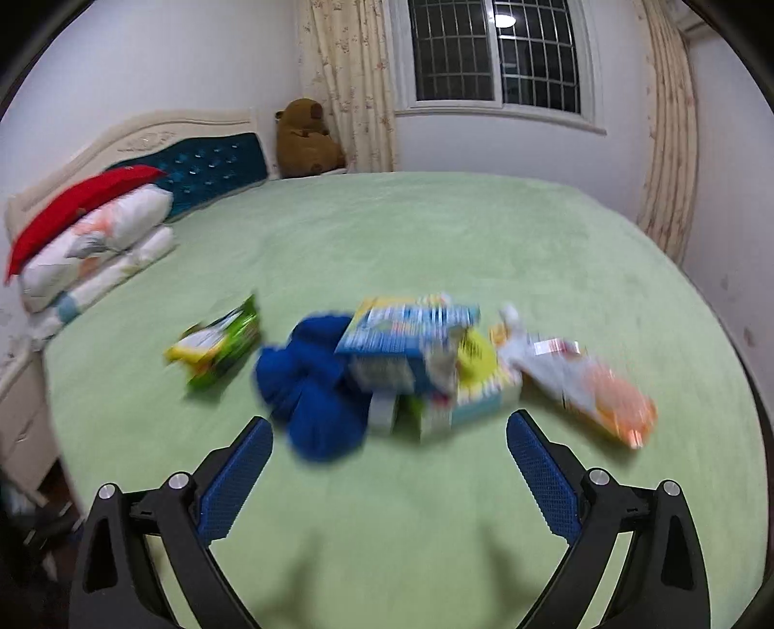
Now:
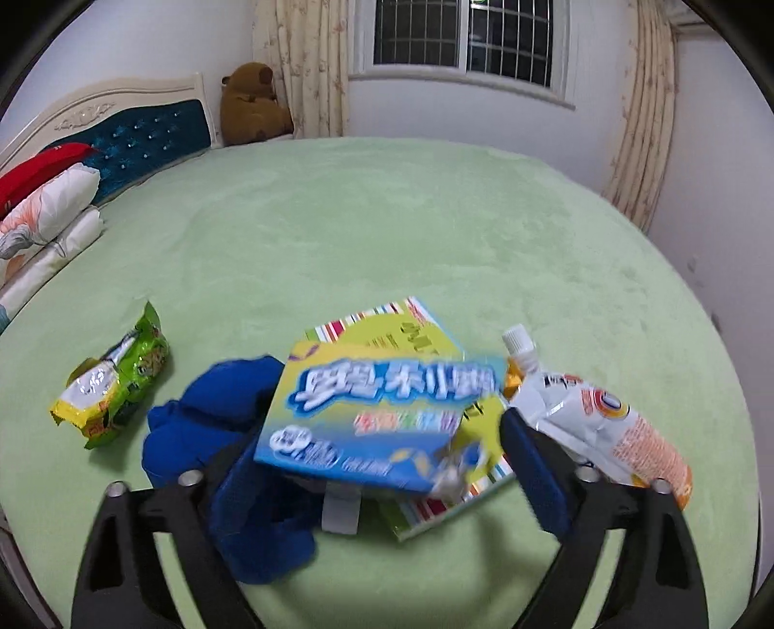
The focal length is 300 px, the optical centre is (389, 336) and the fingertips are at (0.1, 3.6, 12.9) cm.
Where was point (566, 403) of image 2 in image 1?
[538, 349]
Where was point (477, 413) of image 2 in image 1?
[476, 356]
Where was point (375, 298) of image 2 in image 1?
[417, 295]
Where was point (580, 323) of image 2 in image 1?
[579, 318]
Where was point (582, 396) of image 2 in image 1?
[550, 344]
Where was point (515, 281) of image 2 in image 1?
[529, 288]
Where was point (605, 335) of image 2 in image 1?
[600, 326]
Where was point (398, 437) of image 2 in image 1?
[416, 335]
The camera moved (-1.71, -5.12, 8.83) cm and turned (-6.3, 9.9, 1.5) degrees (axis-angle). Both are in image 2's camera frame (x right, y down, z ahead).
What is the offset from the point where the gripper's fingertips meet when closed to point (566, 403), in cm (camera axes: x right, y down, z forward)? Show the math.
In image 1: (538, 349)
Lens distortion: too large to triangulate
Depth ≈ 13.7 cm
Right of the camera ≈ 9.5 cm
Down from the camera ≈ 3.6 cm
From the fingertips = (right, down, depth) - fingertips = (9.5, 3.6, 13.7) - (0.1, 3.6, 12.9) = (9.4, 0.0, 0.8) cm
Would closing now pinch that exact spot? no
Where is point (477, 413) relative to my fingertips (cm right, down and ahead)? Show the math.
In image 1: (476, 356)
Lens distortion: small
Without the rotation = (476, 356) rotated by (6.3, -9.9, -1.5) degrees = (422, 321)
Shift in y = 321 - 413 = -92 px
Pixels from centre = 321 - 336 = -15 px
Depth = (focal length × move down - pixels from centre × move ahead) / shift = (300 × (-5.12) - (-15) × 8.83) / (-92) = (-1536 - (-132.45)) / (-92) = -1403.55 / (-92) = 15.3 cm
Right of the camera ≈ 4.8 cm
Down from the camera ≈ 4.2 cm
From the fingertips = (right, down, depth) - fingertips = (4.8, 4.2, 15.3) - (0.1, 3.6, 12.9) = (4.7, 0.6, 2.4) cm
Would closing now pinch that exact spot? no
